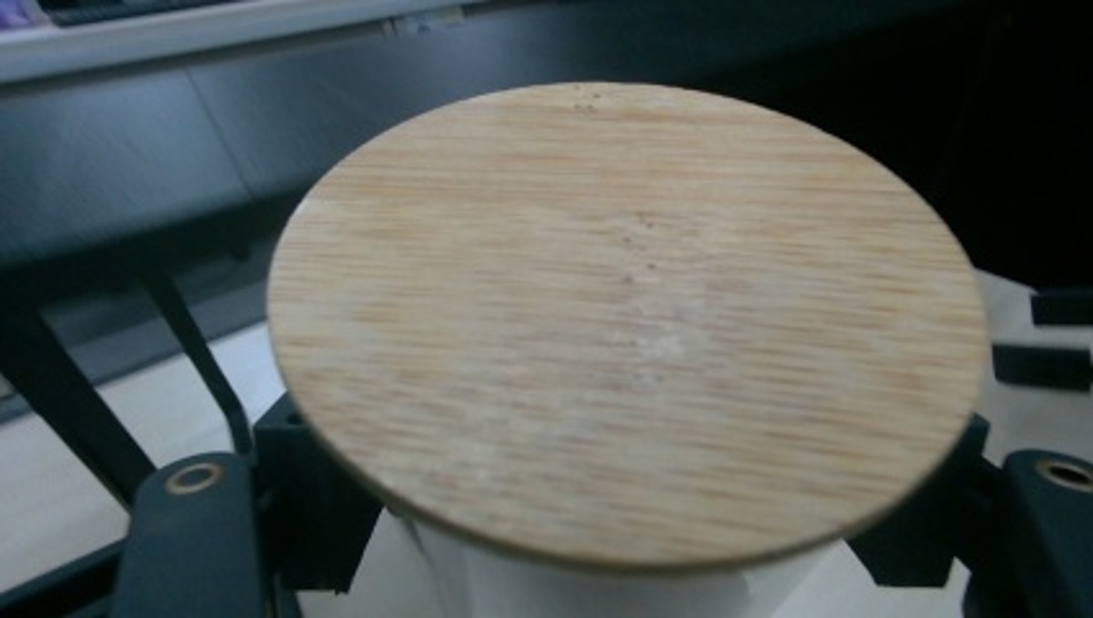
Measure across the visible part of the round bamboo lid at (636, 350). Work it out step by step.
Physical size ≈ 8.6 cm
Opposite edges: (274, 350), (988, 350)
Size in pixels = 988 - 274 = 714 px
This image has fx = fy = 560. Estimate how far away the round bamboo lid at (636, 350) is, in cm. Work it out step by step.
Depth = focal length * physical size / size in pixels = 560 * 8.6 / 714 = 6.7 cm
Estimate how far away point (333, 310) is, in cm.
7.1
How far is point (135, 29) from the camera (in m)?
1.286
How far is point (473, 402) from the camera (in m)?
0.062
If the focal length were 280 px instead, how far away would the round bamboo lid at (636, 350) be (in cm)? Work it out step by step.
Depth = focal length * physical size / size in pixels = 280 * 8.6 / 714 = 3.4 cm
